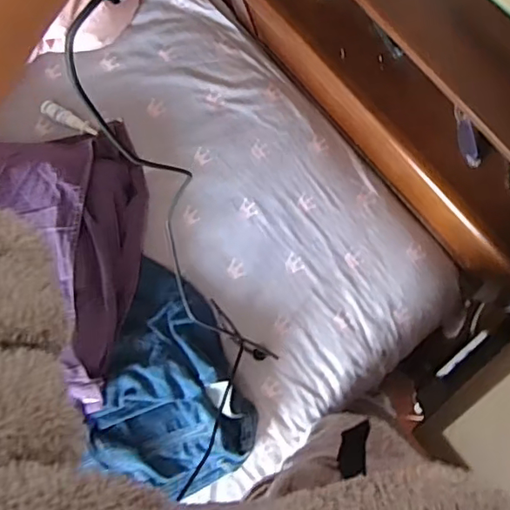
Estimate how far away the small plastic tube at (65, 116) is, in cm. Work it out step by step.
Endpoints: (40, 105), (96, 135)
Actual size ≈ 11.0 cm
Size in pixels = √((96 - 40)² + (135 - 105)²) = 64 px
Focal length ≈ 550 px
Distance = focal length × actual size / size in pixels = 550 × 11.0 / 64 = 94.5 cm
